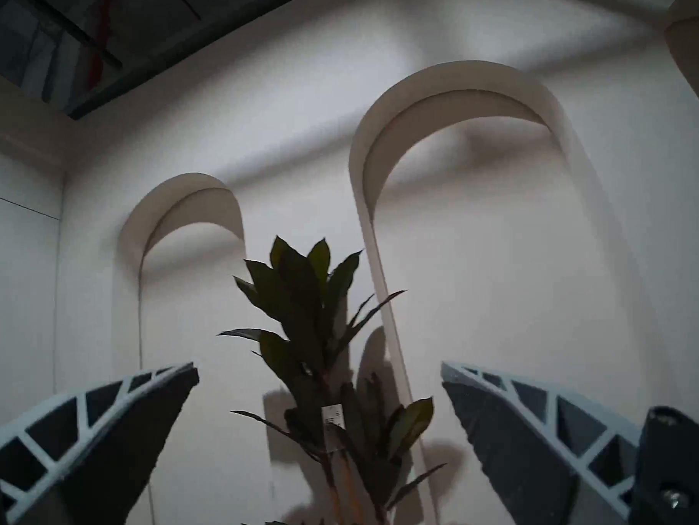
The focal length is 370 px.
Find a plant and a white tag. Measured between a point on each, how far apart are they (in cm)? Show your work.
Plant: at (296, 291), depth ≈ 105.4 cm
White tag: at (330, 413), depth ≈ 105.9 cm
Difference in the image plane ≈ 36.6 cm
Depth difference = 105.9 − 105.4 = 0.5 cm
Total distance = √(difference in the image plane² + depth difference²) = √(36.6² + 0.5²) = 36.6 cm
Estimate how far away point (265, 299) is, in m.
1.074
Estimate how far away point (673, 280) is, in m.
0.938
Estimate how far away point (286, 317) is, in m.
1.032
